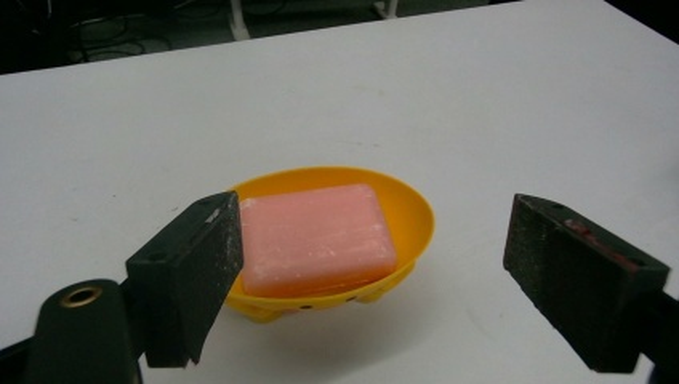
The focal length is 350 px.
Along the viewing direction, how far away is point (58,111) in centimetres? Roughly is fine. Answer in a sentence.
Seen from the camera, point (58,111) lies at a depth of 28 centimeters.
Point (657,114) and point (487,319): which is further from the camera? Answer in a sentence.
Given point (657,114) and point (487,319), the farther one from the lens is point (657,114).
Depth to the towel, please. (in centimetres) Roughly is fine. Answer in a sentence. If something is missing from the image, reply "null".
null
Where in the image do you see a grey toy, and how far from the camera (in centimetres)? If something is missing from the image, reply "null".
null
How far from the camera would you say the yellow oval soap dish is in centimetres? Roughly is fine. Answer in a sentence. If something is missing from the image, reply "null".
Relative to the camera, the yellow oval soap dish sits at a depth of 20 centimeters.
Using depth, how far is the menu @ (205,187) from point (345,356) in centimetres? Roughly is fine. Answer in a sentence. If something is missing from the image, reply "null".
null
